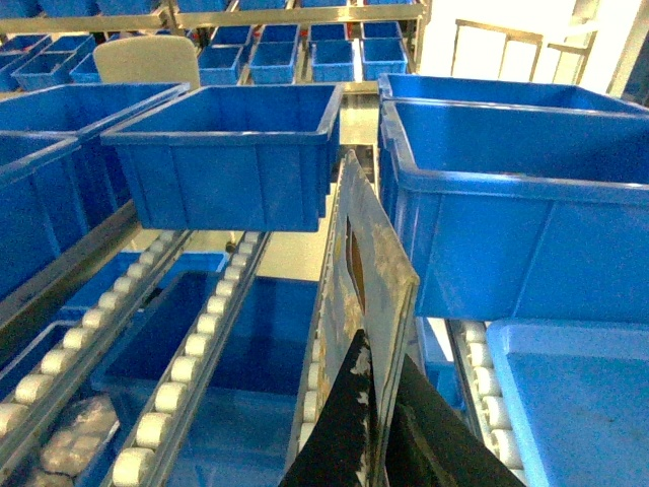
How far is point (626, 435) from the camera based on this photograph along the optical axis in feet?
1.143

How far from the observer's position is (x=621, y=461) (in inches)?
12.99

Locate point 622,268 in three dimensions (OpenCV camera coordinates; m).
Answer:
(0.286, 0.014, 0.405)

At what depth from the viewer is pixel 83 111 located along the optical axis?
94.3 centimetres

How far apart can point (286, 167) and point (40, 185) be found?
336mm

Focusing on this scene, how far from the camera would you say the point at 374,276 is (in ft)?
0.309

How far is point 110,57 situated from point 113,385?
1.284m

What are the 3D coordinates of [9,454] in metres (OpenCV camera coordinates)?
(-0.304, 0.187, 0.375)

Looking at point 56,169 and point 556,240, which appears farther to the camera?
point 56,169

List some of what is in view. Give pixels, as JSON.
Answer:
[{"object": "smaller blue bin", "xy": [228, 152]}]

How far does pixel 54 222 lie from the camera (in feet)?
1.899

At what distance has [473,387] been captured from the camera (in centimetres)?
41.1

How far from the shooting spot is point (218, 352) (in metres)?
0.485

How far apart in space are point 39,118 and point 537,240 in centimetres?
100.2

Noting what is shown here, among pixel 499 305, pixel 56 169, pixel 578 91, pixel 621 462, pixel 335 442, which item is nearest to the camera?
pixel 335 442

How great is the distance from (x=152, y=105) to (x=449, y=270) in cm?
70.8

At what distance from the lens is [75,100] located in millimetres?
938

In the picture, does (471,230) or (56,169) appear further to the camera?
(56,169)
